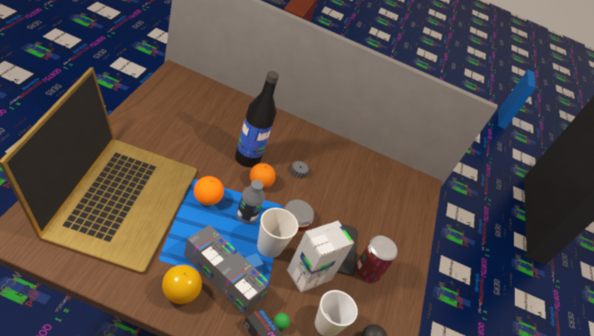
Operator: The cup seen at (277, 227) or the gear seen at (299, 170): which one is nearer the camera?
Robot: the cup
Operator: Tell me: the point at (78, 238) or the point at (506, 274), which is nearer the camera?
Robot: the point at (78, 238)
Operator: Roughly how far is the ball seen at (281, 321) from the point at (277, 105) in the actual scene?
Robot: 0.79 m
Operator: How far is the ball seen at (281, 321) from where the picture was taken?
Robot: 1.12 m
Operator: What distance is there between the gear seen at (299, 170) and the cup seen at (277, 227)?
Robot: 0.25 m
